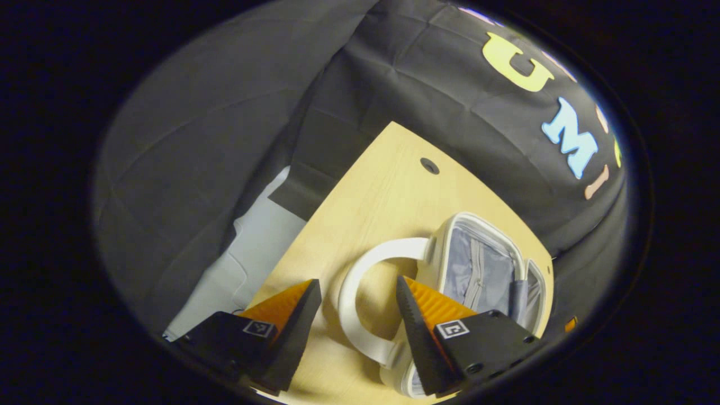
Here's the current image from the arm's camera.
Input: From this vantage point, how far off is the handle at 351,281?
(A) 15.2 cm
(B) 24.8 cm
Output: (A) 15.2 cm
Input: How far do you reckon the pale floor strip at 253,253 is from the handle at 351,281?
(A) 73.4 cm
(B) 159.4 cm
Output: (A) 73.4 cm
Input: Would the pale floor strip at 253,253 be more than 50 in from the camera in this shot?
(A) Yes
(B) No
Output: (B) No
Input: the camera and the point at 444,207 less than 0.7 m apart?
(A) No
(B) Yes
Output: (B) Yes
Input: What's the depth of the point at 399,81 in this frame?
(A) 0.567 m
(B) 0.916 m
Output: (A) 0.567 m
